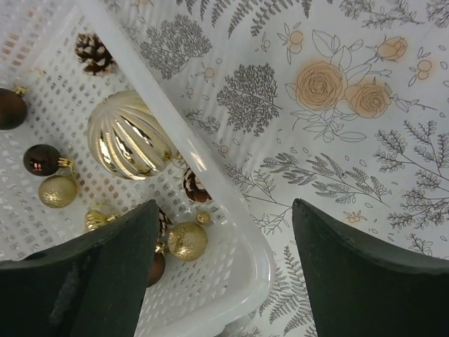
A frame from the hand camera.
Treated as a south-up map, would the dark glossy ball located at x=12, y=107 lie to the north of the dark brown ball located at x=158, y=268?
No
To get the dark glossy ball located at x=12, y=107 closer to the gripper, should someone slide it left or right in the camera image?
Right
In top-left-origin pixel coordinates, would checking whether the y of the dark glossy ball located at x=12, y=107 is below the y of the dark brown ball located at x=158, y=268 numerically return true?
Yes
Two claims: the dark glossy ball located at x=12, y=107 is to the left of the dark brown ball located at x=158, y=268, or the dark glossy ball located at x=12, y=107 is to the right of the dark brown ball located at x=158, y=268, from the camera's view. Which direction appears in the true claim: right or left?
Left
